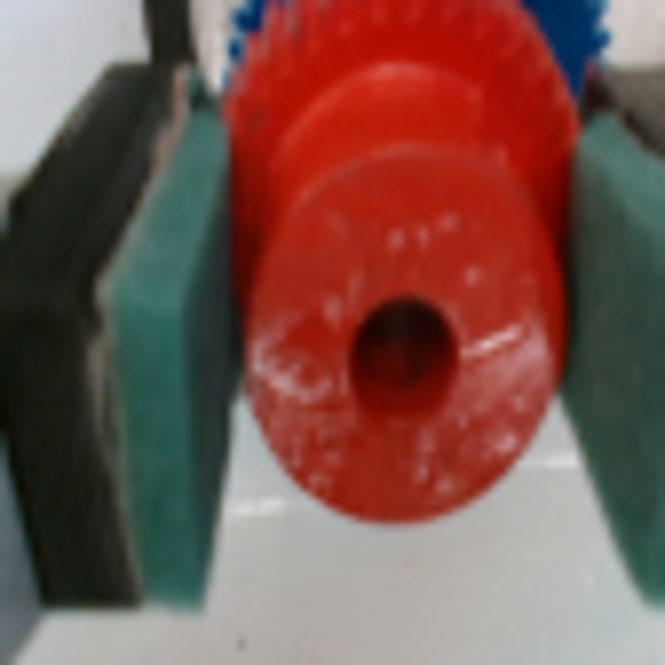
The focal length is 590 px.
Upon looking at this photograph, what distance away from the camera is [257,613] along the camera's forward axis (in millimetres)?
403

